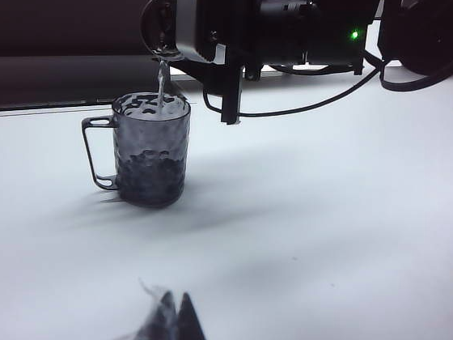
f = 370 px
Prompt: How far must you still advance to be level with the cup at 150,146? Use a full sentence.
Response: Counting only the direction the gripper points, the cup at 150,146 is ahead of the jaw tips by 24 centimeters.

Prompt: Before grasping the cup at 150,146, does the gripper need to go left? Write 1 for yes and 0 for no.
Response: 1

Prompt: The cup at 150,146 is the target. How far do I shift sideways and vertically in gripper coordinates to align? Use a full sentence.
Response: The alignment correction needed for the cup at 150,146 in the end effector's frame is 5 centimeters to the left and 8 centimeters down.

